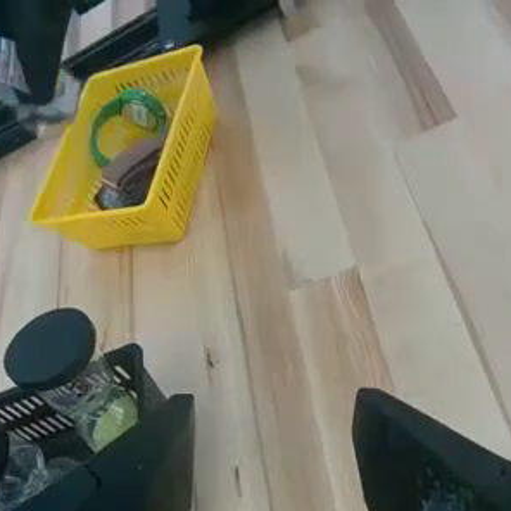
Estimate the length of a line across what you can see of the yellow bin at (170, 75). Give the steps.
Physical size: about 16.3 cm
Edges: (97, 248), (178, 50)
Size in pixels = sqrt((178 - 97)^2 + (248 - 50)^2) = 214 px
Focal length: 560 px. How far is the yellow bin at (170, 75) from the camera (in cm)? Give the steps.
Depth = focal length * physical size / size in pixels = 560 * 16.3 / 214 = 42.7 cm
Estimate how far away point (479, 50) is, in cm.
36.6
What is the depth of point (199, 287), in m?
0.381
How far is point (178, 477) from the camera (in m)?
0.085
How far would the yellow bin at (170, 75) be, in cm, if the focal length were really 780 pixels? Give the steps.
Depth = focal length * physical size / size in pixels = 780 * 16.3 / 214 = 59.4 cm
